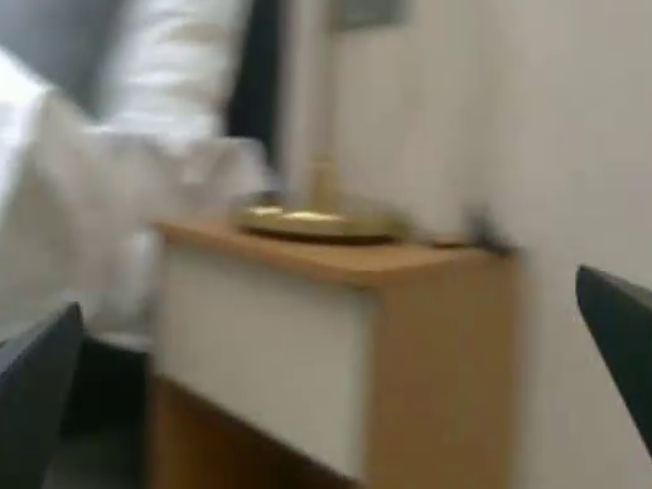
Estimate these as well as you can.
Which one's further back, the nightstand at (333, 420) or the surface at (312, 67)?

surface at (312, 67)

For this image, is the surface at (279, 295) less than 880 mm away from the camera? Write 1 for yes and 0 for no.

1

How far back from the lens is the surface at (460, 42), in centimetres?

89.8

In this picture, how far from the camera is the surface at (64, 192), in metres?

0.684

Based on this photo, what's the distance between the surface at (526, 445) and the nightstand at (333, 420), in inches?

13.7

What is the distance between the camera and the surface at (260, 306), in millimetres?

695

